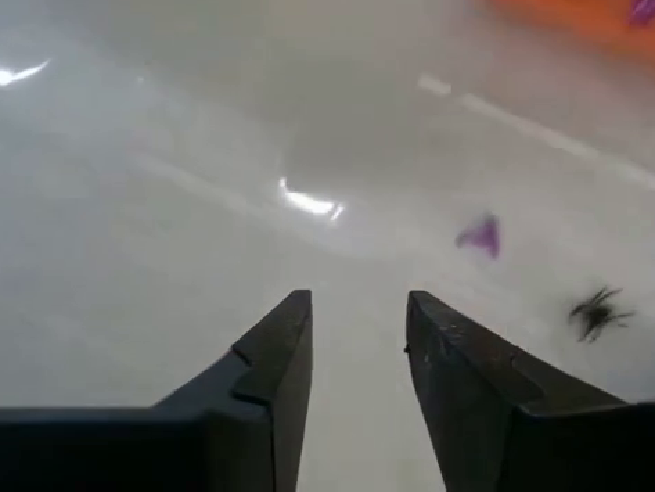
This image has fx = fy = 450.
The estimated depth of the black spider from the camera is 25.7 centimeters.
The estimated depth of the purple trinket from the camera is 25.2 centimeters.
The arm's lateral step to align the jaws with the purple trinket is 7.4 centimeters right.
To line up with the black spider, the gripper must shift right.
